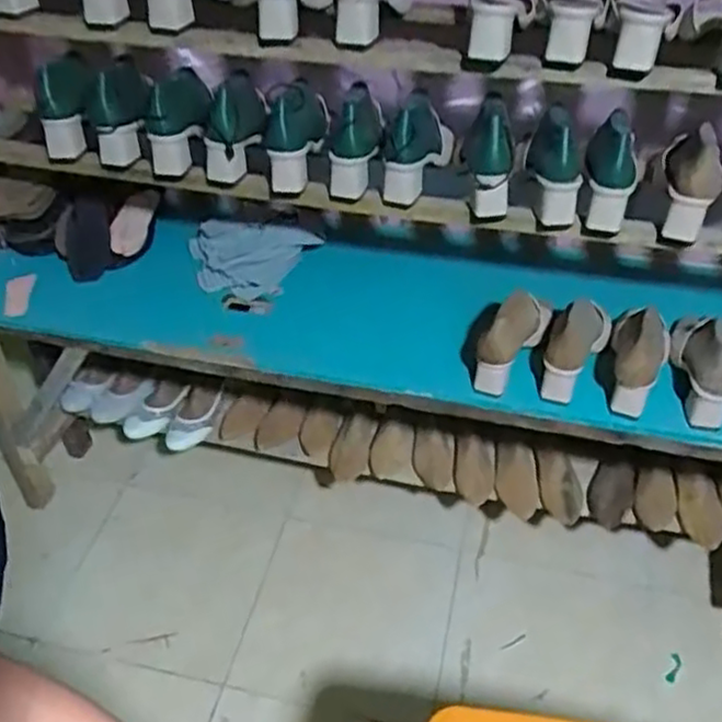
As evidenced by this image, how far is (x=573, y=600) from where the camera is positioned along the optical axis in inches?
63.13

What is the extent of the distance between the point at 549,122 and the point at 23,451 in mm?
1249

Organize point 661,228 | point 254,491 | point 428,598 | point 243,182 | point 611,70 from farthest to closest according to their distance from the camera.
point 254,491
point 428,598
point 243,182
point 661,228
point 611,70

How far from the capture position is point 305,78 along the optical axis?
1.117 metres

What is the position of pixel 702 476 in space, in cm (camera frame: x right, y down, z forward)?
(67.5, 22.7, 145.5)

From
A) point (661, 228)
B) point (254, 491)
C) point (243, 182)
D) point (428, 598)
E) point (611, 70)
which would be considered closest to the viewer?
point (611, 70)

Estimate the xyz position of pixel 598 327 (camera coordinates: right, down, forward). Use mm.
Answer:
(371, -53, 1158)

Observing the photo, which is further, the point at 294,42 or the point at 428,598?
the point at 428,598

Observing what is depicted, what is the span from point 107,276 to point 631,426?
3.176ft

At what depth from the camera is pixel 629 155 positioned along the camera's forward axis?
39.19 inches

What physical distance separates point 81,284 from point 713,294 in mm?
1218

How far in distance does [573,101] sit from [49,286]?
3.298 feet

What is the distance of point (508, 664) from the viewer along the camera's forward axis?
4.845ft

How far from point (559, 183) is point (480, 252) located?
0.471 metres

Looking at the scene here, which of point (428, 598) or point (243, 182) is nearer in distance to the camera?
point (243, 182)

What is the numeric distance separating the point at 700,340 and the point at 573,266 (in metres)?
0.374

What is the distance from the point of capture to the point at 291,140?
1223 millimetres

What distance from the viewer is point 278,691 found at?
4.732ft

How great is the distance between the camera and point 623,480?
147.2 cm

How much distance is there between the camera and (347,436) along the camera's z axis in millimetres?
1555

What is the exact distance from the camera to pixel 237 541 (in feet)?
5.740

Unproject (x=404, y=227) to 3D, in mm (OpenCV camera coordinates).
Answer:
(87, -265, 1480)

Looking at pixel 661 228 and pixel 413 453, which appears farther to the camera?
pixel 413 453
